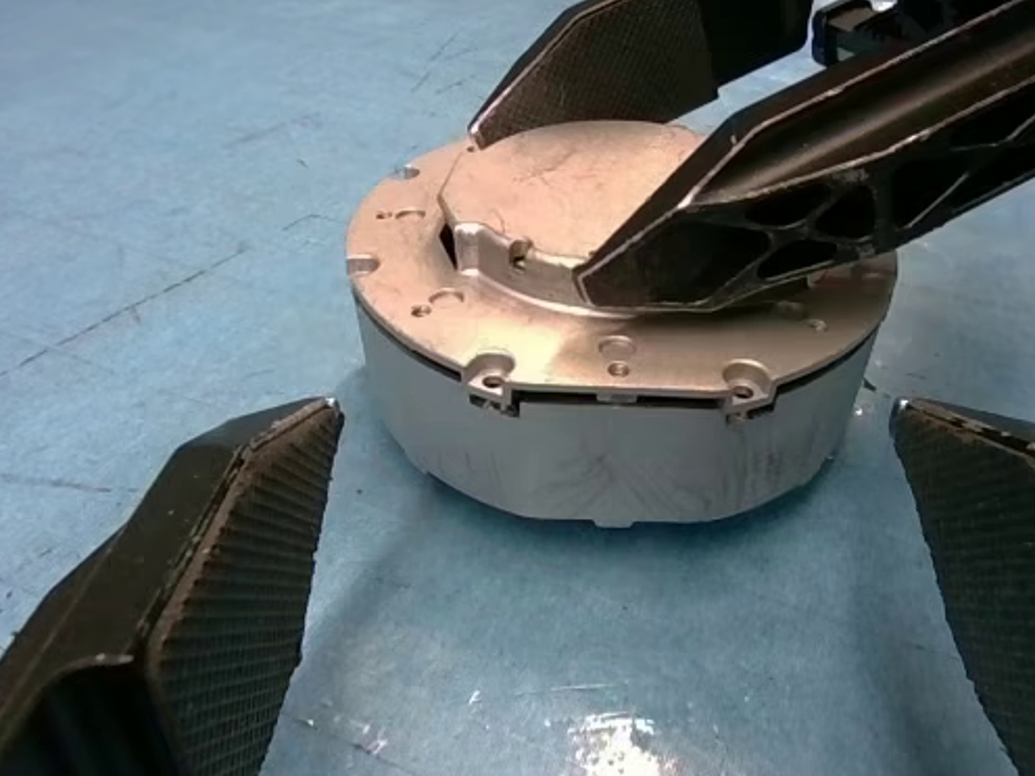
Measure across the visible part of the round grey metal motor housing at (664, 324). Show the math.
Real size: about 7.8 cm
Edges: (359, 324), (879, 324)
Size in pixels = 879 - 359 = 520 px
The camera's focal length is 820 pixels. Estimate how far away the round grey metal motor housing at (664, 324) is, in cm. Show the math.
Distance = focal length * real size / size in pixels = 820 * 7.8 / 520 = 12.3 cm
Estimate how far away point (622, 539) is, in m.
0.136
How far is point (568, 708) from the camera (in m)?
0.113
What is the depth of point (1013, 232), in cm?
22.1
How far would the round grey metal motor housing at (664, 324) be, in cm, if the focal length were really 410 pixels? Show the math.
Distance = focal length * real size / size in pixels = 410 * 7.8 / 520 = 6.2 cm
